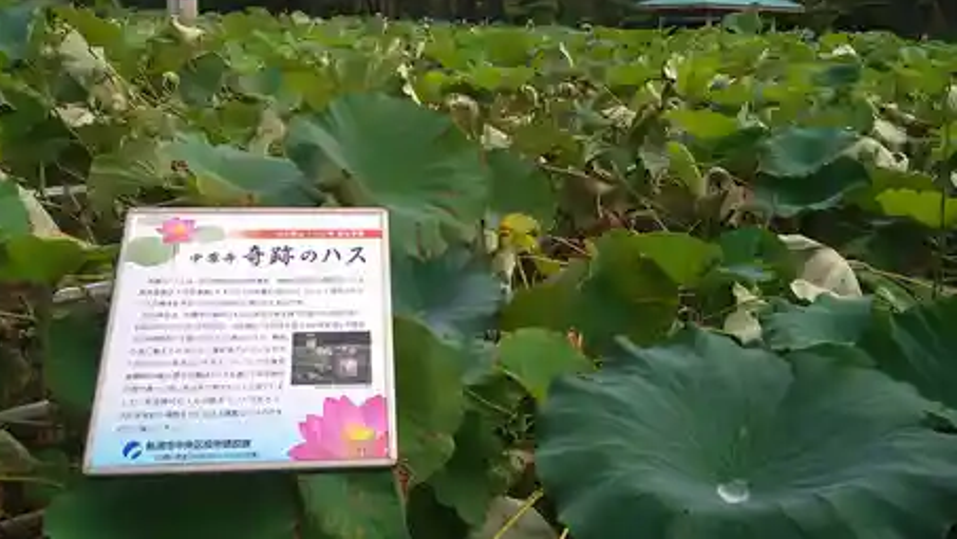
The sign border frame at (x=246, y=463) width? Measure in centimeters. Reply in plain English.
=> The real-world width of the sign border frame at (x=246, y=463) is close to 43 cm.
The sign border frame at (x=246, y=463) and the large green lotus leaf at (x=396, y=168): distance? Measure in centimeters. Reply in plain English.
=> From the sign border frame at (x=246, y=463) to the large green lotus leaf at (x=396, y=168) it is 125 cm.
